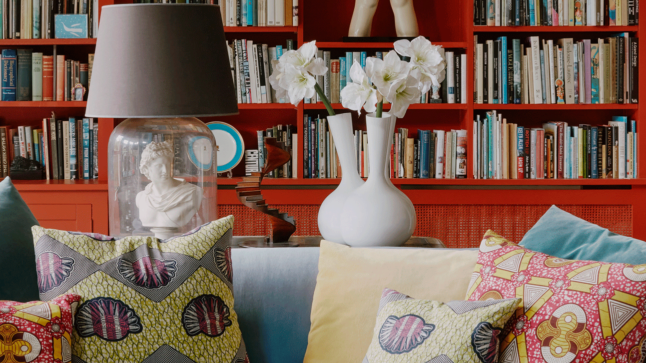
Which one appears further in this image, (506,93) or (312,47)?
(506,93)

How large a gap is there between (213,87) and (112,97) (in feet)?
0.86

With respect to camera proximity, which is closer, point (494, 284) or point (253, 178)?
point (494, 284)

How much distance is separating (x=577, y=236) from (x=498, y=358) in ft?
1.43

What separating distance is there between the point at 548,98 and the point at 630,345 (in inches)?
105

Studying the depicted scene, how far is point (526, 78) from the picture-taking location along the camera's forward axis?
456cm

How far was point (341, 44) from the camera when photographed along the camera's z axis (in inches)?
177

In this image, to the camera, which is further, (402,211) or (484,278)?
(402,211)

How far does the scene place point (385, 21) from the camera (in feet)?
15.4

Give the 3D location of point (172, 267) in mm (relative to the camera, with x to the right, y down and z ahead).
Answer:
(-342, 195, 2282)

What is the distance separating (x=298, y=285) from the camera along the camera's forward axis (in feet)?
8.33

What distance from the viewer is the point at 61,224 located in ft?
14.5

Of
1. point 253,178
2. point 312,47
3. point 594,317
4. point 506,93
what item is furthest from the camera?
point 506,93

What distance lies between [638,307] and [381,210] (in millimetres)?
760

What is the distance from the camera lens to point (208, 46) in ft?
8.58

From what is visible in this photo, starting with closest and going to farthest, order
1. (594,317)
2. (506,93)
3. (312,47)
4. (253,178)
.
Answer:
(594,317) < (312,47) < (253,178) < (506,93)

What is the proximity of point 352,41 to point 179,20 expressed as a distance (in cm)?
204

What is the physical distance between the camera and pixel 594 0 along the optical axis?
4.55m

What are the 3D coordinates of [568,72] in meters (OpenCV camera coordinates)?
(1.10, -0.50, 4.56)

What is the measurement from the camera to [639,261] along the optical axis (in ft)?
7.13

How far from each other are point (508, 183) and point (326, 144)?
32.9 inches

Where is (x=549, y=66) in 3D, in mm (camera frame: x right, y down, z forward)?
(1015, -520, 4550)

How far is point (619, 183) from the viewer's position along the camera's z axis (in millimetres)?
4602
